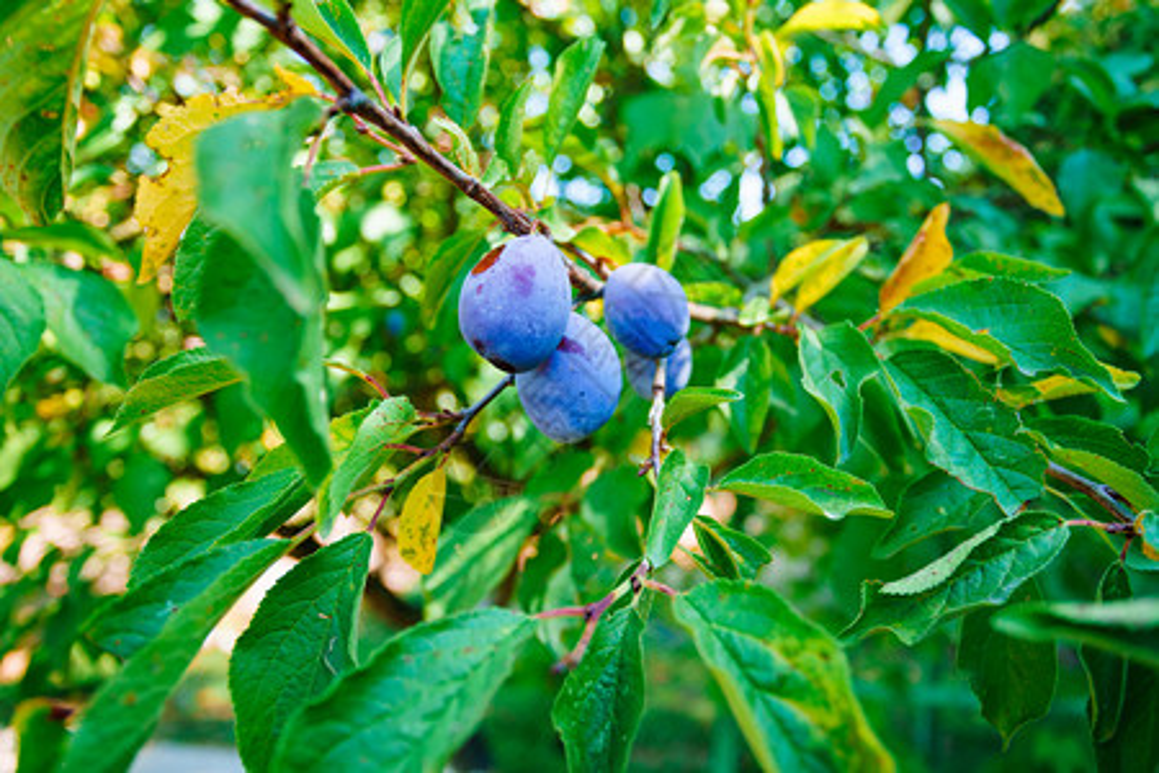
Is the distance from the camera to the green leaf at [256, 292] smaller than the distance from the camera to the plum fruit at [516, 305]? Answer in JSON.
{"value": true}
Give me the depth of the yellow leaf at [179, 176]. In m, please. A rough figure will do. Answer in JSON.
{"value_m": 0.27}
What's the depth of the cluster of plums in this frame (m)? A rough figure will do. Answer in JSON.
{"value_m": 0.30}
Give me the direct distance from the cluster of plums at [570, 341] to the spot at [985, 310]. In m, please. A rough figure will do. Answer in JSON.
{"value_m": 0.13}
